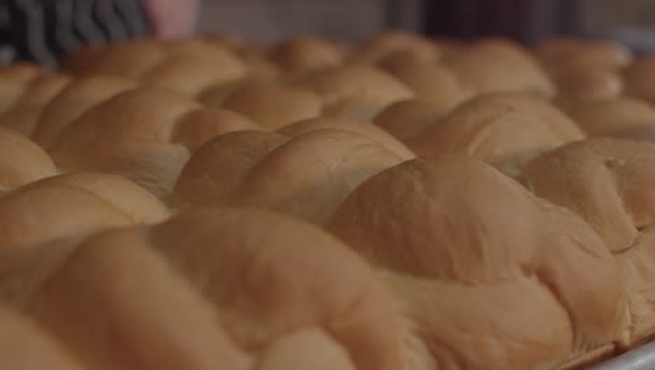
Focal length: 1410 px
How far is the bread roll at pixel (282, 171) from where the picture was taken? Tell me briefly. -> 59.3cm or so.
